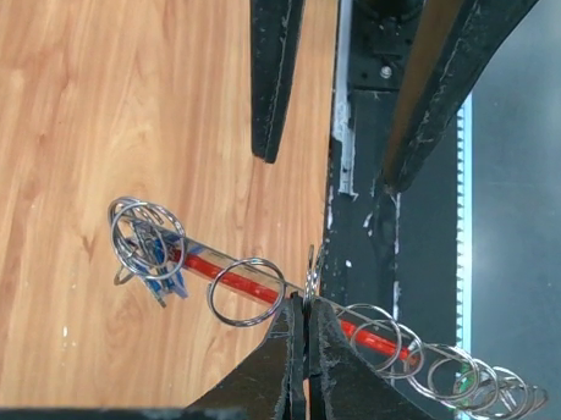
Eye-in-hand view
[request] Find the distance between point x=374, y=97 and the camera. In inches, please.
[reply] 19.8 in
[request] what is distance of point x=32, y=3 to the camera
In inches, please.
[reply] 21.1 in
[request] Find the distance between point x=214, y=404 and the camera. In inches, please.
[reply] 3.0 in
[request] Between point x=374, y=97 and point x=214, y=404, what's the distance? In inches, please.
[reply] 18.1 in
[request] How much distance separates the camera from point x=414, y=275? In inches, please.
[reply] 17.8 in
